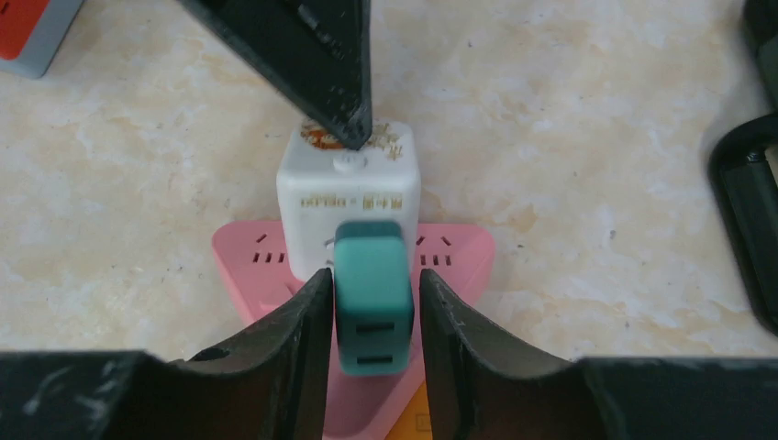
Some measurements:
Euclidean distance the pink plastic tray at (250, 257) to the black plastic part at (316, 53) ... 10.4 centimetres
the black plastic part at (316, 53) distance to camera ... 13.4 centimetres
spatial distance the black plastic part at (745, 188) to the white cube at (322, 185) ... 25.5 centimetres
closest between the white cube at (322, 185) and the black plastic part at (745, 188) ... the white cube
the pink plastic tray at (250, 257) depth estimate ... 19.4 centimetres
